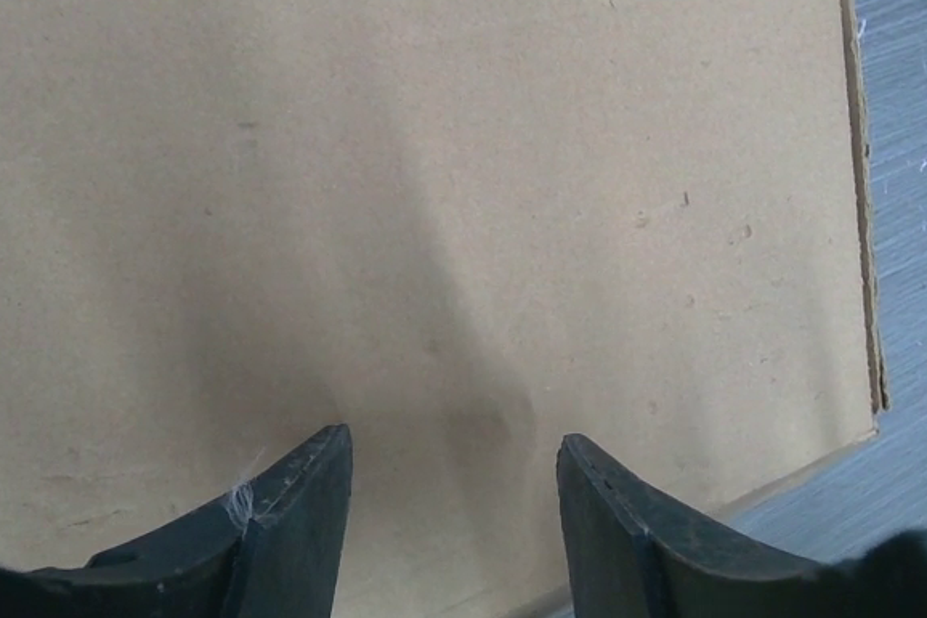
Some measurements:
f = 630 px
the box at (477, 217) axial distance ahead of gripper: 3.9 centimeters
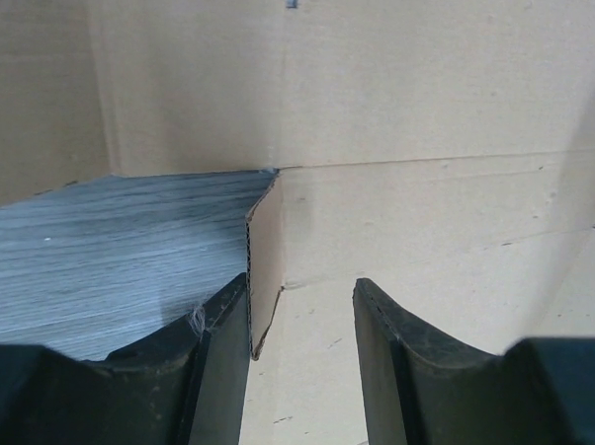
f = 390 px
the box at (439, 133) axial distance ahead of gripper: 8.1 centimeters
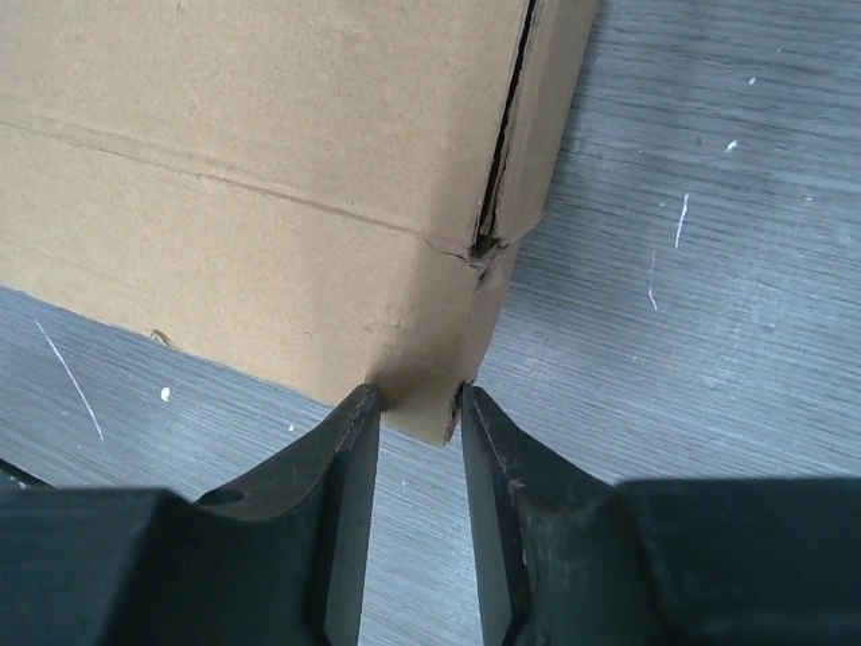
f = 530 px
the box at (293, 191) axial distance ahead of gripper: 3.3 centimeters
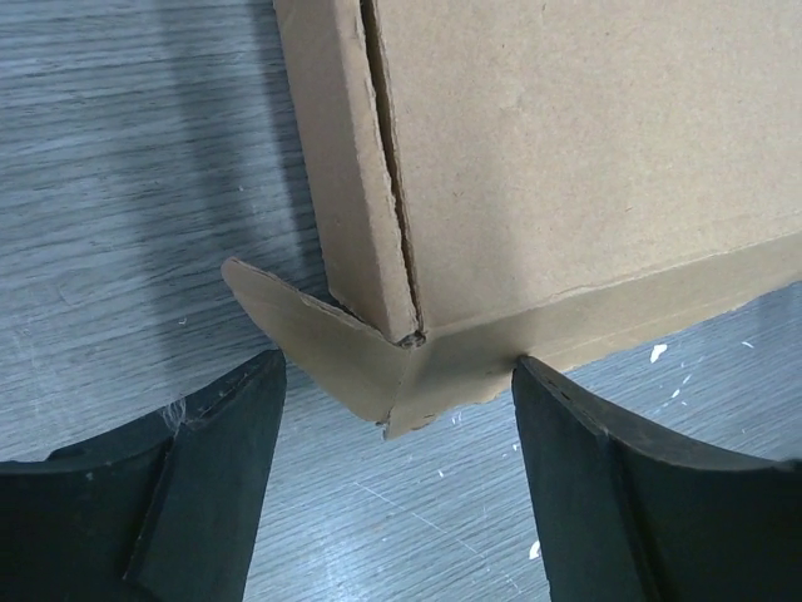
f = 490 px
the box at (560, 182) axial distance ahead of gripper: 0.7 centimeters
